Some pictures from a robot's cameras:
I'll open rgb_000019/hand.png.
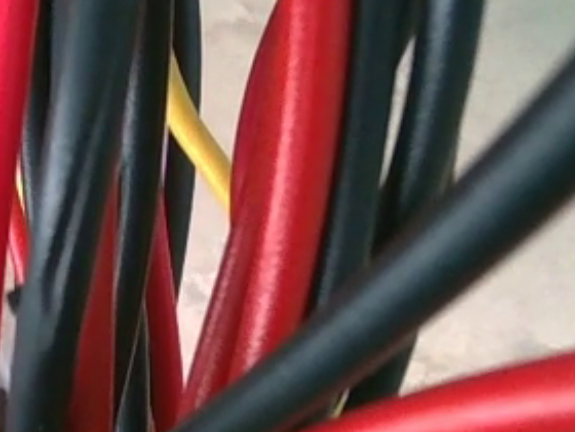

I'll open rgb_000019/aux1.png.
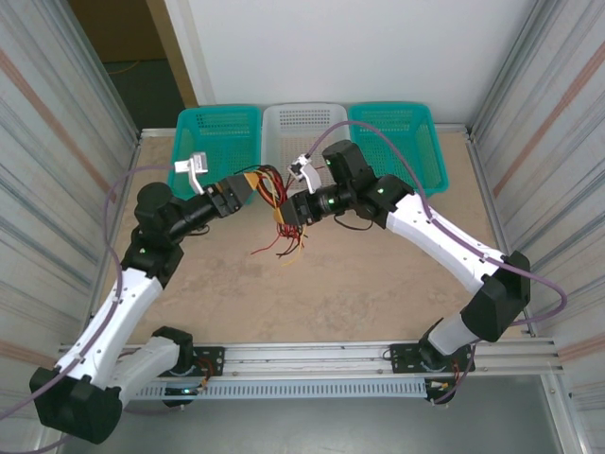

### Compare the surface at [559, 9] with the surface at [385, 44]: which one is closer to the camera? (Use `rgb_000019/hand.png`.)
The surface at [385, 44].

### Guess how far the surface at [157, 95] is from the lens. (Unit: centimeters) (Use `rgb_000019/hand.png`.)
6.5 cm.

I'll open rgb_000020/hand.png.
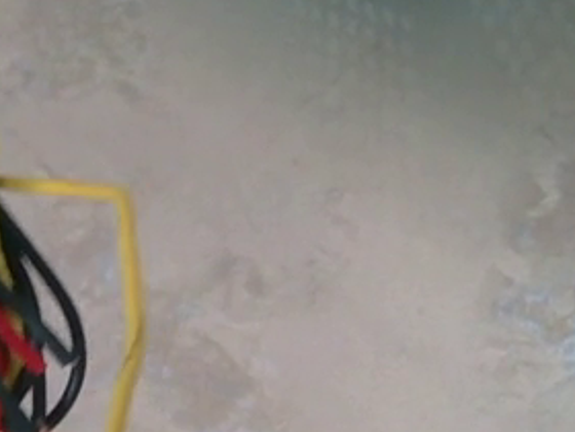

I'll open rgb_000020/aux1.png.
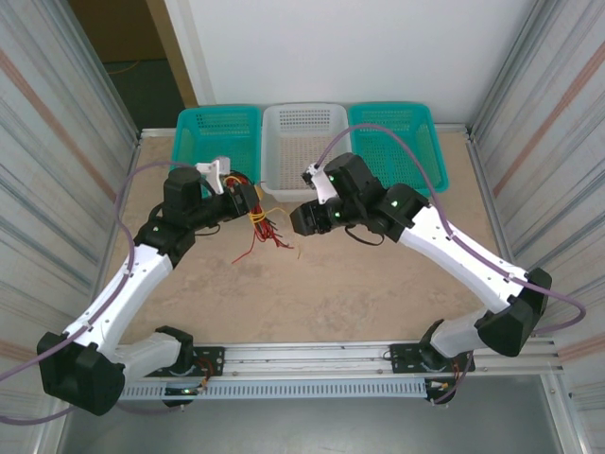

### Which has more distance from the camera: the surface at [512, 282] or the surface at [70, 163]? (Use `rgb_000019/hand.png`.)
The surface at [512, 282].

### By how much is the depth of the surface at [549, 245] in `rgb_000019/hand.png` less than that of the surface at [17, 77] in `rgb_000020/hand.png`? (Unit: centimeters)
10.4 cm.

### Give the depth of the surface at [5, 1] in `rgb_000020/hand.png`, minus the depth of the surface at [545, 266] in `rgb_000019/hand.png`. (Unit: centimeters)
13.3 cm.

